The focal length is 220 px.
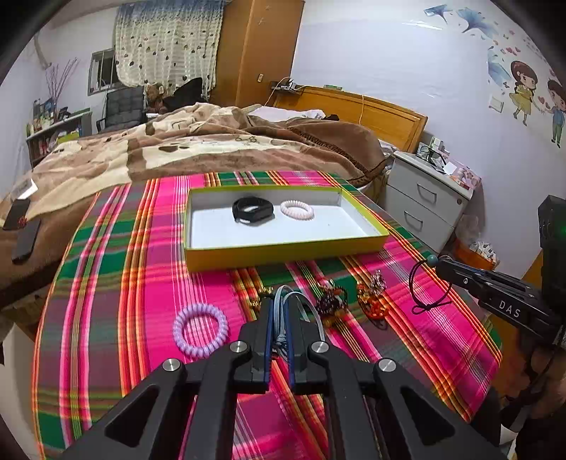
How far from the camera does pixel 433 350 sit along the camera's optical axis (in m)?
0.185

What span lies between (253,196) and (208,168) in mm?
358

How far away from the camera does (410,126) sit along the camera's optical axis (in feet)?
3.233

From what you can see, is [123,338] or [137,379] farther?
[123,338]

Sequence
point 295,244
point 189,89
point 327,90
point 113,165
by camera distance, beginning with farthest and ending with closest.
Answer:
point 189,89, point 327,90, point 113,165, point 295,244

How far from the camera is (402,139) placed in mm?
1054

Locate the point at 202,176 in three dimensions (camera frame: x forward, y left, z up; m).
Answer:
(0.427, 0.166, 0.152)

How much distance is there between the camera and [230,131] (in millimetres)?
1013

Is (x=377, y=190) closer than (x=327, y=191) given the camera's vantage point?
No

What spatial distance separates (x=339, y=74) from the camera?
1293mm

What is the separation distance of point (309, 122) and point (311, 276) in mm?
1035

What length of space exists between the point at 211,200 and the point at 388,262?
0.294m

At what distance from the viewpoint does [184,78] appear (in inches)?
69.96

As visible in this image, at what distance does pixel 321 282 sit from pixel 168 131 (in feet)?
3.700

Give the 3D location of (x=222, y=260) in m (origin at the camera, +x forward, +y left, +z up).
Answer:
(0.229, 0.063, -0.014)

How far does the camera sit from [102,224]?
25.9 centimetres

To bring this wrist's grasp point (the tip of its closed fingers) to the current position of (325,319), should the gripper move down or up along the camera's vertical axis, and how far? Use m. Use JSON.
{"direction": "down", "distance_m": 0.035}

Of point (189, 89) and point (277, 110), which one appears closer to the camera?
point (277, 110)

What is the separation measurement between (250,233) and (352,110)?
1.476 m

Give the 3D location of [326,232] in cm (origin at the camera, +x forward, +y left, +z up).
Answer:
(32.9, -7.1, 2.2)

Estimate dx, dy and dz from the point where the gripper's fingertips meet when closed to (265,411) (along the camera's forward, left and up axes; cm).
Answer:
(0.1, 1.1, -9.1)

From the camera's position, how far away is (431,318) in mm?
222

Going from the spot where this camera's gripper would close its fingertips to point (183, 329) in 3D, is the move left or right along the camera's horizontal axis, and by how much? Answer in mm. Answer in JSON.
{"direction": "left", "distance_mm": 88}

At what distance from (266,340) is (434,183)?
0.963 meters

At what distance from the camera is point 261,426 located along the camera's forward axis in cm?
12.1

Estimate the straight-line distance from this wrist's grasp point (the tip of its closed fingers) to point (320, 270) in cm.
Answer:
14.3

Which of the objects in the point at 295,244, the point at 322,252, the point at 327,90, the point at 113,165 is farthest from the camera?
the point at 327,90
